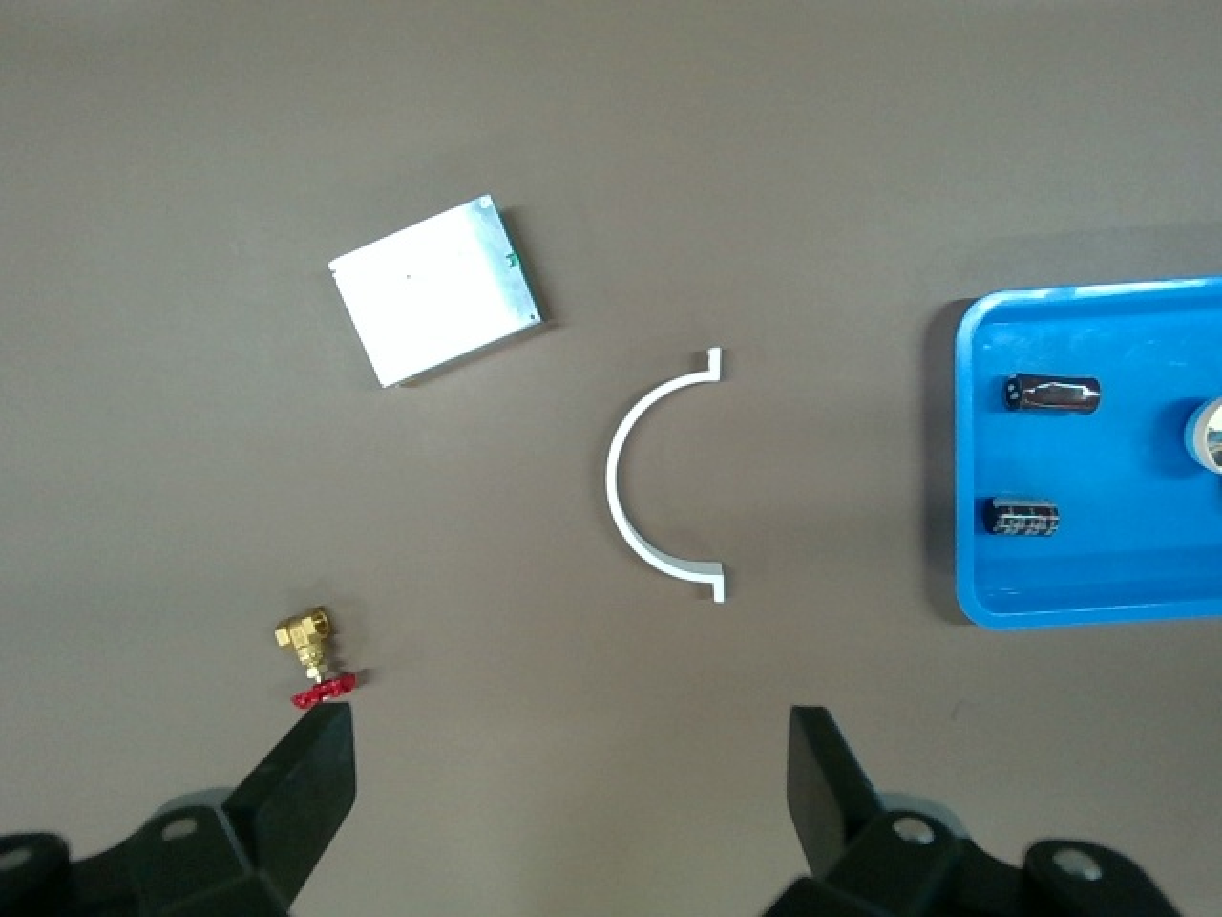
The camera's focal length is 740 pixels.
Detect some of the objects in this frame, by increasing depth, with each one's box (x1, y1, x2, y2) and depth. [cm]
1. silver metal box: [330, 195, 542, 388]; 54.2 cm
2. black cylindrical capacitor: [1002, 374, 1102, 413]; 55.8 cm
3. black cylindrical capacitor: [983, 499, 1060, 537]; 56.9 cm
4. white round plastic part: [605, 348, 726, 604]; 58.6 cm
5. brass valve: [275, 608, 332, 682]; 59.7 cm
6. blue plastic tray: [955, 277, 1222, 629]; 60.1 cm

